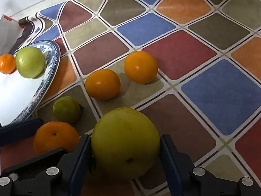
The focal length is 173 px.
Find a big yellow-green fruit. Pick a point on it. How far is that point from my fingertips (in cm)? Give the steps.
Where the fingertips would meet: at (126, 139), depth ~ 12.9 cm
Big yellow-green fruit: at (125, 143), depth ~ 9.9 cm
Ahead = object depth - fingertip depth = 9.9 - 12.9 = -3.0 cm
Right of the fingertips ~ -0.1 cm
Down from the fingertips ~ -0.6 cm
Total distance = sqrt(ahead**2 + right**2 + down**2) = sqrt((-3.0)**2 + (-0.1)**2 + (-0.6)**2) = 3.1 cm
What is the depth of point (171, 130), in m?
0.140
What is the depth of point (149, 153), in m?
0.102
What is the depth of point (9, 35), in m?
0.351
